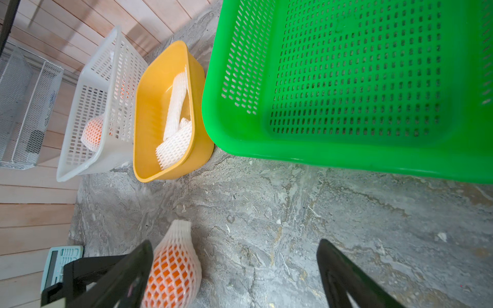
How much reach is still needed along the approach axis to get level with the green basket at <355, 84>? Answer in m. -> roughly 0.155 metres
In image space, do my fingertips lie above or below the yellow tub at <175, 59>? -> below
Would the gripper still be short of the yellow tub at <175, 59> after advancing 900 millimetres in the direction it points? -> no
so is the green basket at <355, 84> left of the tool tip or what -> no
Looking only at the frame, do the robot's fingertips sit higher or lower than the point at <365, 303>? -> higher
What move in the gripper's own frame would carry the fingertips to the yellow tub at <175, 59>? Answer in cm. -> left 13.3 centimetres; up 8.9 centimetres; forward 34.4 centimetres
